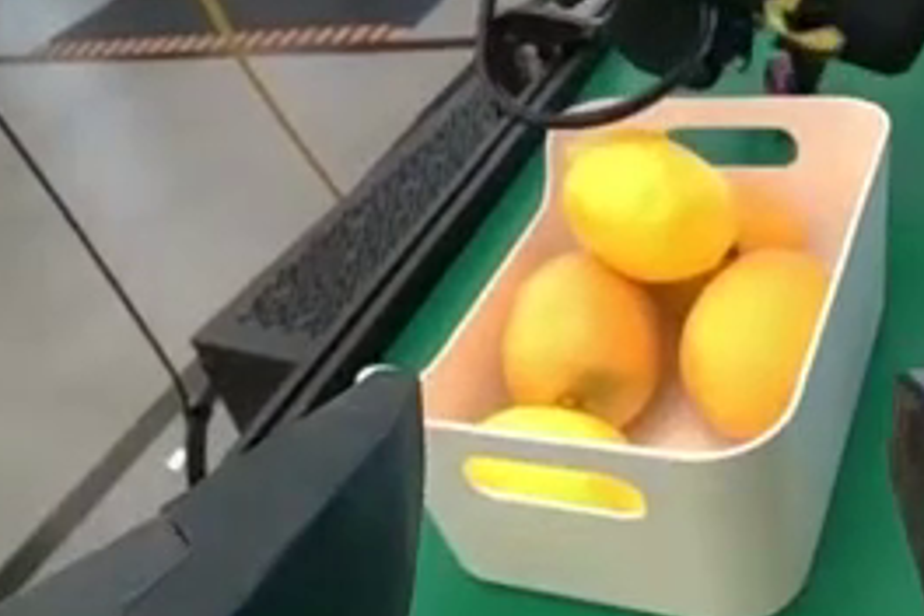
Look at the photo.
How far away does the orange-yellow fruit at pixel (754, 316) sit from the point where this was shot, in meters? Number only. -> 0.38
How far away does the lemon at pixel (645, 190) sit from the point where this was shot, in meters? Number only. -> 0.39
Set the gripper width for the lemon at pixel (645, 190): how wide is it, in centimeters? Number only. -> 6
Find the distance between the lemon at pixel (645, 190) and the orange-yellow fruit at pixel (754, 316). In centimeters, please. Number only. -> 6
